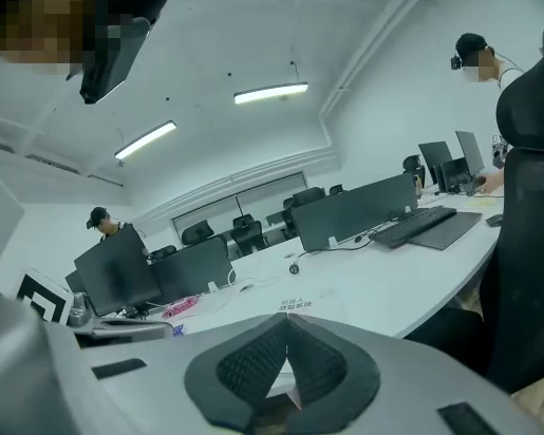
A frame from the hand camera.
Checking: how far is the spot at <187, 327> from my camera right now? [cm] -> 46 cm
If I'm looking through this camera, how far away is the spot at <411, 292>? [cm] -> 25 cm
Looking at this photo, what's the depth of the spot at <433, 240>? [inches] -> 15 in
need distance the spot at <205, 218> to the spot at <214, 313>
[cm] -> 374 cm
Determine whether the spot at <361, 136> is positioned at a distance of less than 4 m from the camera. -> Yes
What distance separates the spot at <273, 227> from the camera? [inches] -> 137 in
